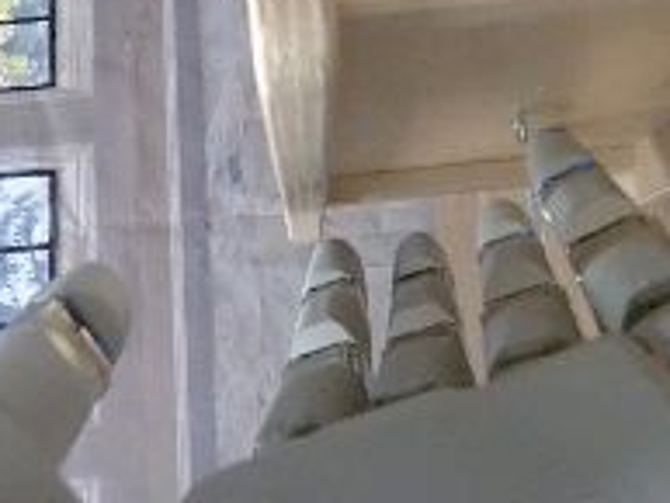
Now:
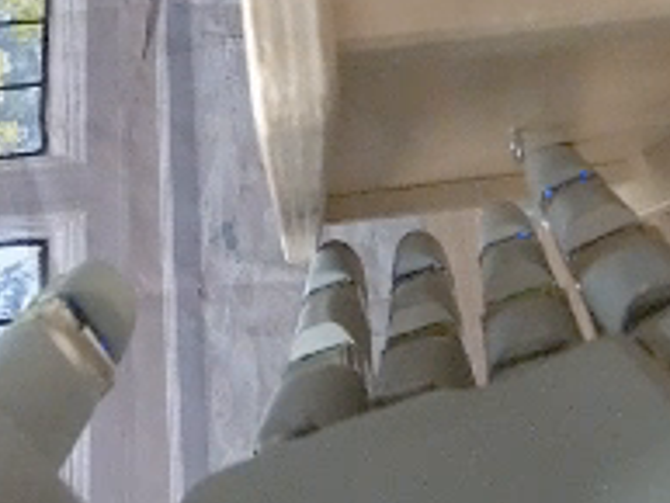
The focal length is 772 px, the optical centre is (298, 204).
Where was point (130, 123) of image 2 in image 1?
[137, 56]
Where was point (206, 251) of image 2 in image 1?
[212, 184]
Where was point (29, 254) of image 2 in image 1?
[39, 185]
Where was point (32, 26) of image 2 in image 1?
out of view
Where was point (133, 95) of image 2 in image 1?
[140, 29]
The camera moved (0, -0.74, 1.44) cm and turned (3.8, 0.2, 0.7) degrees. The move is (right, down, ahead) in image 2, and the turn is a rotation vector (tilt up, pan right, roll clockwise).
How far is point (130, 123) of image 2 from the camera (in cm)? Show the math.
Same point in image 1: (137, 56)
Lens distortion: small, but non-square pixels can throw off triangulation
Depth by eye: about 62.7 cm
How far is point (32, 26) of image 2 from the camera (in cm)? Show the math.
Same point in image 1: out of view, so can't triangulate
Depth by eye: about 64.9 cm
